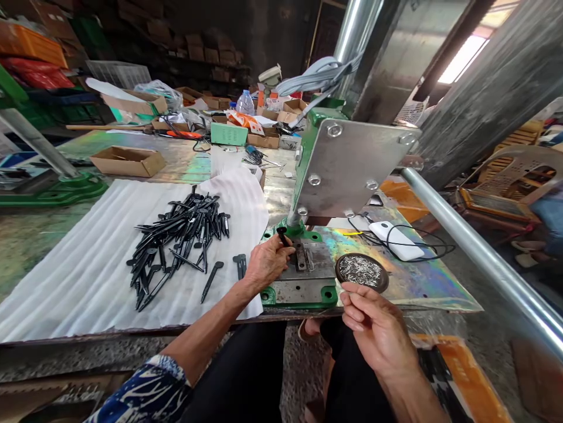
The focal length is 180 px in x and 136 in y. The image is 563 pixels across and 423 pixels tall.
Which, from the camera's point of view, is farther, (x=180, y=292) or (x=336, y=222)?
(x=336, y=222)

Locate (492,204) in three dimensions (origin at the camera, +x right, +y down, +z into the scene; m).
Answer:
(1.296, -0.059, 1.076)

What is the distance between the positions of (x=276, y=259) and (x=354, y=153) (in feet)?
0.74

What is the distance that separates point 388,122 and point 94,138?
1116 mm

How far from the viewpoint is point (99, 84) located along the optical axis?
2.906ft

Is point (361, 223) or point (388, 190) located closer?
point (361, 223)

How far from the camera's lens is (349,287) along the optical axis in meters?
0.27

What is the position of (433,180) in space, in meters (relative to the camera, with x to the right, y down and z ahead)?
(1.206, -0.324, 1.411)

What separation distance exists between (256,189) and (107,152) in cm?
52.4

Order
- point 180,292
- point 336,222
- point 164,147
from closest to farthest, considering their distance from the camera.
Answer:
point 180,292 < point 336,222 < point 164,147

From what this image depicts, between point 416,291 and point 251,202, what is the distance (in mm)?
492

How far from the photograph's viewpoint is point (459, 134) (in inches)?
43.79

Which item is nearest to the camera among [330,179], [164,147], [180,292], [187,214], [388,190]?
[330,179]

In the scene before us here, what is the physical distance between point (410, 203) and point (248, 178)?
1427 millimetres

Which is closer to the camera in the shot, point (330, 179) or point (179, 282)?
point (330, 179)

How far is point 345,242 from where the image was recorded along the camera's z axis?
491 millimetres

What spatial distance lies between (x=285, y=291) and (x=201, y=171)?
59.3cm

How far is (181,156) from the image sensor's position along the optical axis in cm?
78.5

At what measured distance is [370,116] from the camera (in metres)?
0.12

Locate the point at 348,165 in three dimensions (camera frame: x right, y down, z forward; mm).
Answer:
(57, -52, 155)

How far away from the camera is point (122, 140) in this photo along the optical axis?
0.83 meters

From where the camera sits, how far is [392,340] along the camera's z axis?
19.4cm

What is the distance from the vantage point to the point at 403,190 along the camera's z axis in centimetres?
137.1
